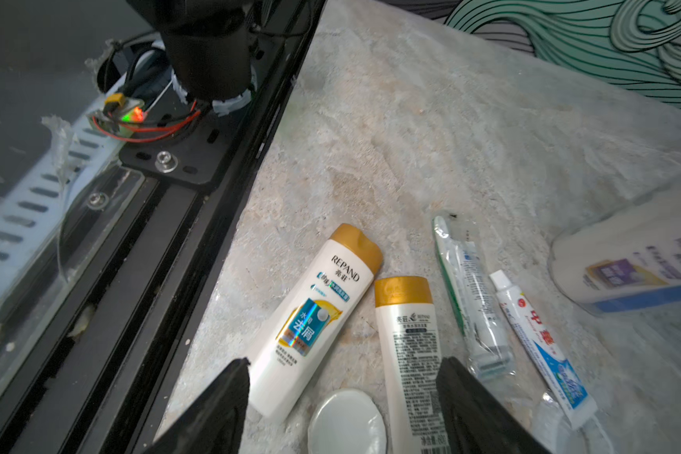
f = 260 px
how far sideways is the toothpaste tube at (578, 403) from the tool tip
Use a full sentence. Laterally, the toothpaste tube at (578, 403) lies away from the gripper tips by 6.8 inches to the right.
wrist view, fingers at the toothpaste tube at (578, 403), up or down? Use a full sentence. In this camera frame, the fingers aim at the toothpaste tube at (578, 403) once they move down.
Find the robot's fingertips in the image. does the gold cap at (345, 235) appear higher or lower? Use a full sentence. In the image, the gold cap at (345, 235) appears higher than the robot's fingertips.
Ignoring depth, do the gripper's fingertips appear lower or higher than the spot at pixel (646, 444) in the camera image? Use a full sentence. In the camera image, the gripper's fingertips appear higher than the spot at pixel (646, 444).
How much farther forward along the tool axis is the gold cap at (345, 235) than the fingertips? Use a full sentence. Along where the gripper points, the separation between its tips and the gold cap at (345, 235) is 4.5 inches.
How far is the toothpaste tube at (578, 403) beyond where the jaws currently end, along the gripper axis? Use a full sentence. The forward distance from the fingertips along the tool axis to the toothpaste tube at (578, 403) is 2.2 inches.
